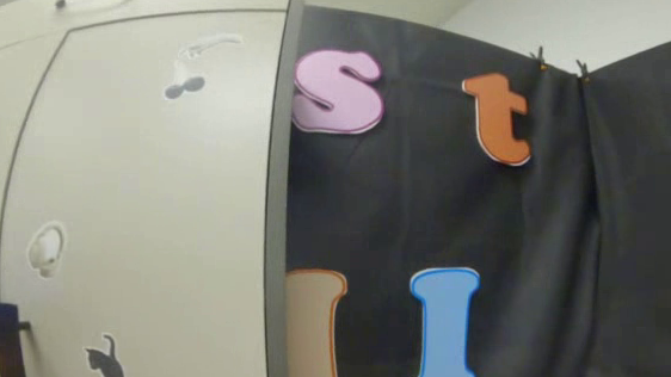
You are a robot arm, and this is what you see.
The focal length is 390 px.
(1) Tell me which of the surface at (436, 6) and the surface at (149, 116) is more distant from the lens.
Solution: surface at (436, 6)
(2) From where this photo was taken, how far away is the surface at (540, 357) (m)? No need to be exact. Digits only.
Solution: 0.72
(3) How far away does the surface at (172, 134) sit from the point where this was shot (m)? No need to be exact. Digits only.
Solution: 0.32
